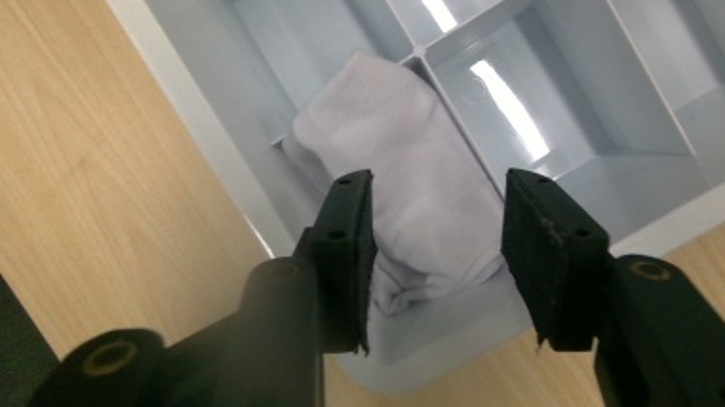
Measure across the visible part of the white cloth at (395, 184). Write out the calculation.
Real span ≈ 7.9 cm
Edges: (331, 78), (459, 288)
Apparent span = √((459 − 331)² + (288 − 78)²) = 246 px
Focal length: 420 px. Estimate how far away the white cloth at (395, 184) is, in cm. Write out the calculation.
Distance = focal length × real span / apparent span = 420 × 7.9 / 246 = 13.5 cm
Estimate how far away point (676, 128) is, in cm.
13.3
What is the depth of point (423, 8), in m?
0.181
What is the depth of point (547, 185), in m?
0.091
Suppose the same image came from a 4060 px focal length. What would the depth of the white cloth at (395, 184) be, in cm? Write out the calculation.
Distance = focal length × real span / apparent span = 4060 × 7.9 / 246 = 130.4 cm
